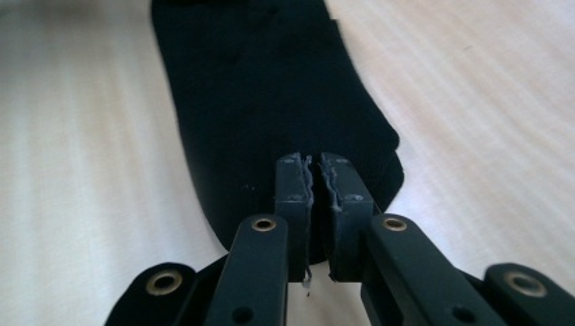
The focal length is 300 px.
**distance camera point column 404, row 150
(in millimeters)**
125

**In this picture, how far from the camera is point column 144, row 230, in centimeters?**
12.6

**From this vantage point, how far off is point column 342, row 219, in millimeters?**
71

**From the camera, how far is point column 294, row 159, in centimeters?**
9.3

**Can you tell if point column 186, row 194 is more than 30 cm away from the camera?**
Nope

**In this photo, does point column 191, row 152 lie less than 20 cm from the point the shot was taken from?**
Yep

